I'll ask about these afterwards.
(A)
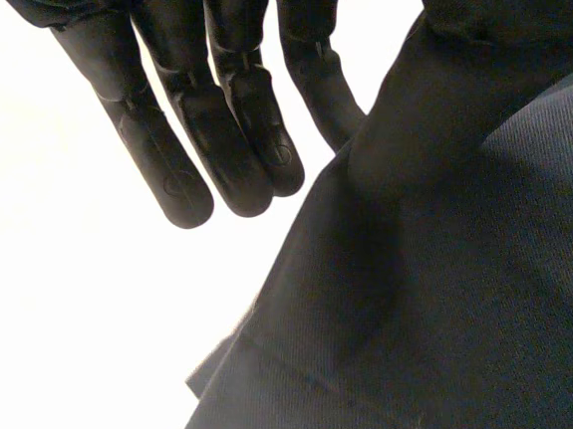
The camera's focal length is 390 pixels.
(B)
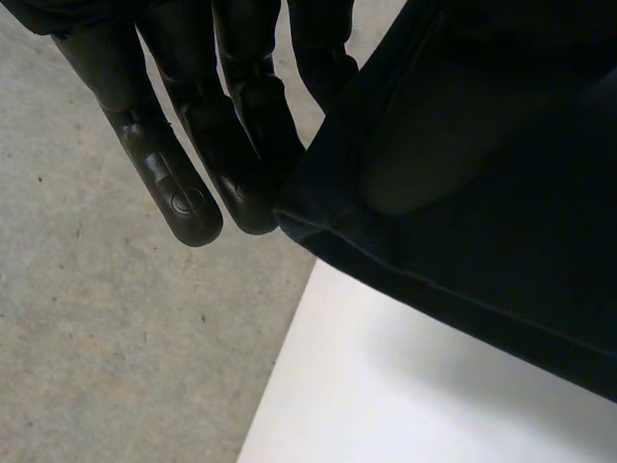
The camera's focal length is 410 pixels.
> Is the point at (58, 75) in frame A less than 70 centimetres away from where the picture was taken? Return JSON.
{"estimate": true}
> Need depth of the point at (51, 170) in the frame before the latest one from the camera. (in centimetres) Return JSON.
{"estimate_cm": 56.3}
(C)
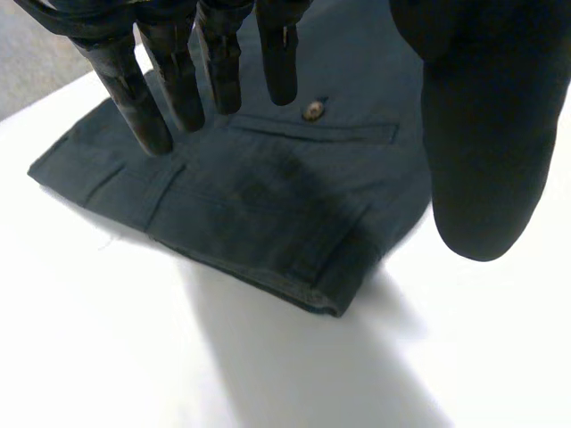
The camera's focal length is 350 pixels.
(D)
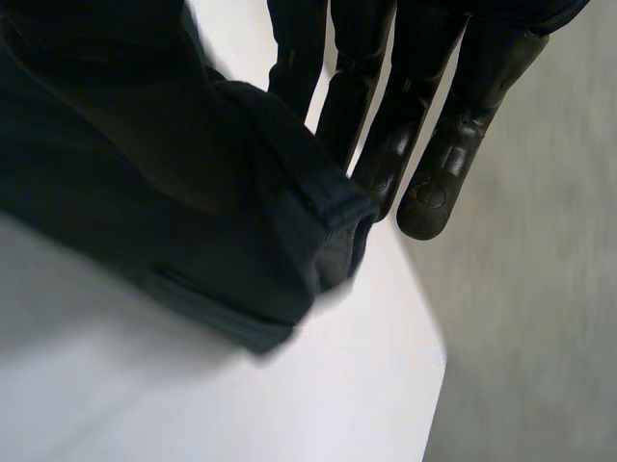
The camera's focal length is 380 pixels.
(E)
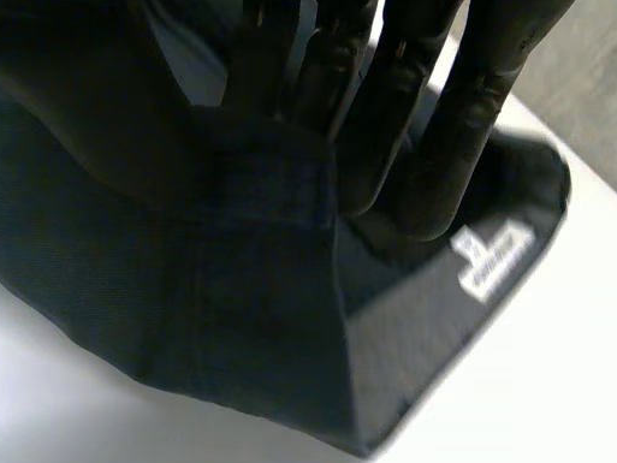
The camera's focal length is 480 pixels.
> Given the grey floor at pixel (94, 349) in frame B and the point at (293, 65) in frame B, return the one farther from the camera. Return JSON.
{"estimate": "point at (293, 65) in frame B"}
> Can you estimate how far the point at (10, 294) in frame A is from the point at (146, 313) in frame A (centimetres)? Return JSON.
{"estimate_cm": 21.8}
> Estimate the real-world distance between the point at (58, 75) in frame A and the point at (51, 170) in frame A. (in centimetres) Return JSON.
{"estimate_cm": 13.4}
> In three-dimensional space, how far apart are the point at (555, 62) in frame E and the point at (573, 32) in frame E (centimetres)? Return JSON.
{"estimate_cm": 4.2}
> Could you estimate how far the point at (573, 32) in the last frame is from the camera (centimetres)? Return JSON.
{"estimate_cm": 64.3}
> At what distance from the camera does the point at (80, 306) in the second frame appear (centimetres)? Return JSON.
{"estimate_cm": 42.7}
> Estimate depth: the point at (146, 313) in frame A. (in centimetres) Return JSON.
{"estimate_cm": 52.3}
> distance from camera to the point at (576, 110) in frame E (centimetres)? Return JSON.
{"estimate_cm": 64.9}
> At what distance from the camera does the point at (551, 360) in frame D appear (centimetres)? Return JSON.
{"estimate_cm": 59.5}
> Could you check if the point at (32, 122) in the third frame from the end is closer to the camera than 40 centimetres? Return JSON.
{"estimate": false}
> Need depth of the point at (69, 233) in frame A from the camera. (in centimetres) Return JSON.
{"estimate_cm": 58.5}
